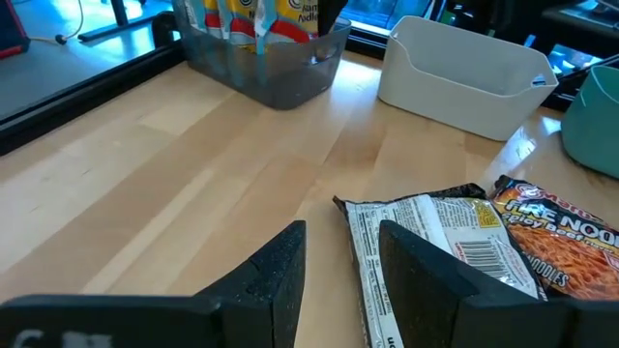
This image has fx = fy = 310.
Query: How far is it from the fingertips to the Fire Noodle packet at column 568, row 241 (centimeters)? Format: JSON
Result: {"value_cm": 22.8}
